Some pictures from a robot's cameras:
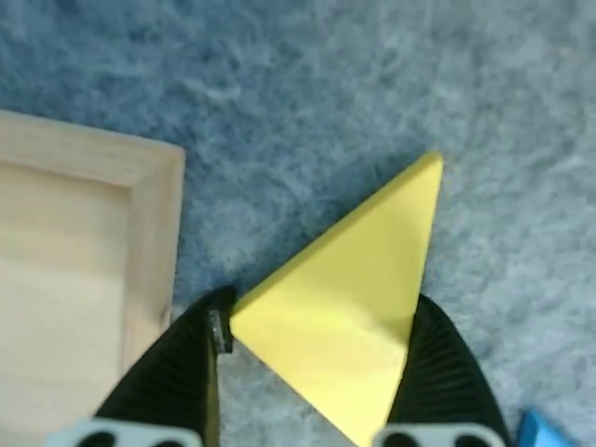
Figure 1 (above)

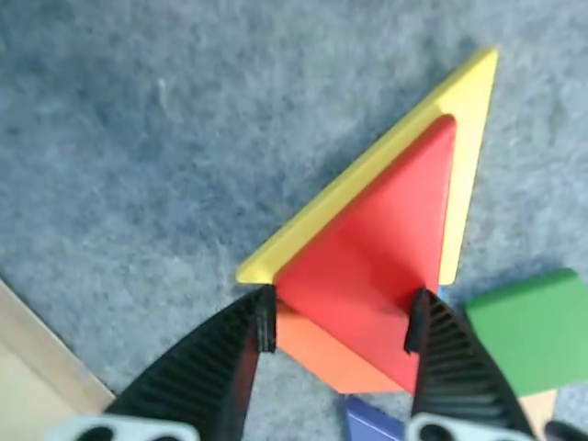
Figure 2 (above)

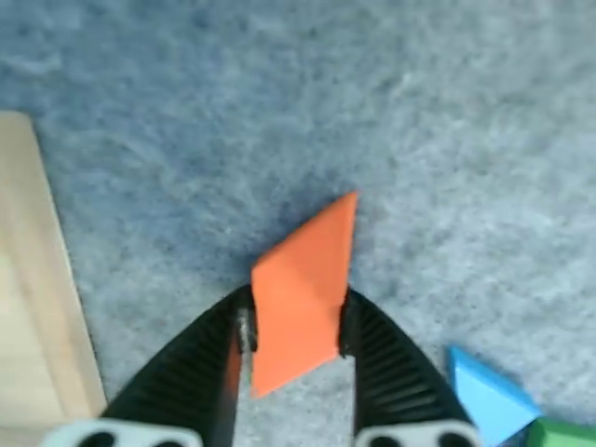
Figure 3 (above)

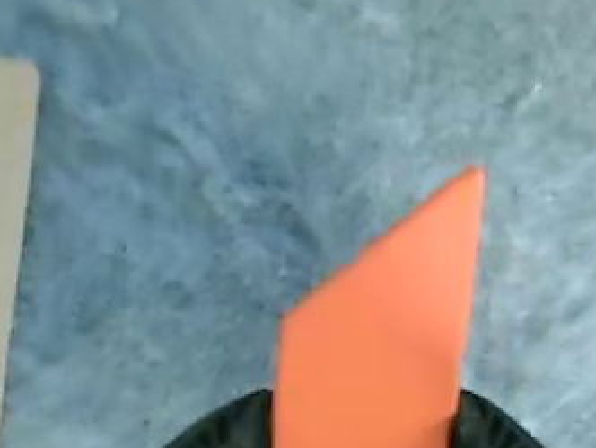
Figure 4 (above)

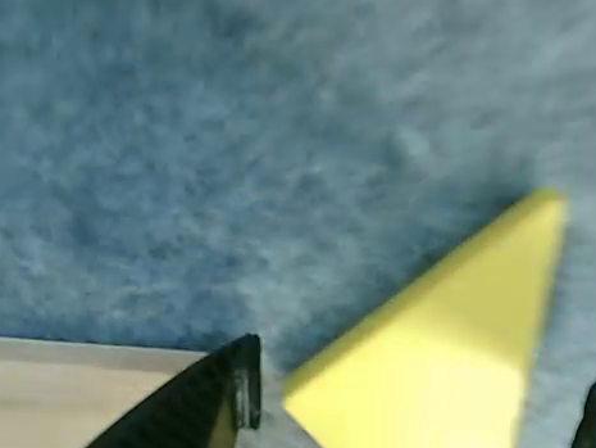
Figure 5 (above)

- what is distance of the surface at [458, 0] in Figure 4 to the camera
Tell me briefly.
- About 15.4 centimeters from the camera.
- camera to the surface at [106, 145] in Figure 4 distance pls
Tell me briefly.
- Somewhere near 15.1 centimeters.
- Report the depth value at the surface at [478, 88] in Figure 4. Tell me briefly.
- I'd estimate 15.3 centimeters.
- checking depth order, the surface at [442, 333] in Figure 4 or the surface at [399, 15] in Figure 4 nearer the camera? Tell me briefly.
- Should be the surface at [442, 333] in Figure 4.
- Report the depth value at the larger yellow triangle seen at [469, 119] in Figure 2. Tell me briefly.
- Its depth is about 10.8 centimeters.
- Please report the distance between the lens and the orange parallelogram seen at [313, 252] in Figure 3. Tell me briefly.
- Depth: 10.6 centimeters.
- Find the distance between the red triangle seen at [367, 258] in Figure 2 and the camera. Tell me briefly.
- Approximately 11.8 centimeters.
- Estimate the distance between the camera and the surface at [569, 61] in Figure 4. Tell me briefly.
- It's 15.4 centimeters away.
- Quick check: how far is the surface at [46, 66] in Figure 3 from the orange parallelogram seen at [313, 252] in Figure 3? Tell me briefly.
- It's about 7.6 centimeters.
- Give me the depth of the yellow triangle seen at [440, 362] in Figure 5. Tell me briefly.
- Approximately 11.8 centimeters.
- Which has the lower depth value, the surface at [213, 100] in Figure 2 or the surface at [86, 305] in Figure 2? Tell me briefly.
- The surface at [213, 100] in Figure 2 is in front.
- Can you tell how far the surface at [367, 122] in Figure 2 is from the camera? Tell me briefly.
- That's 11.6 centimeters.
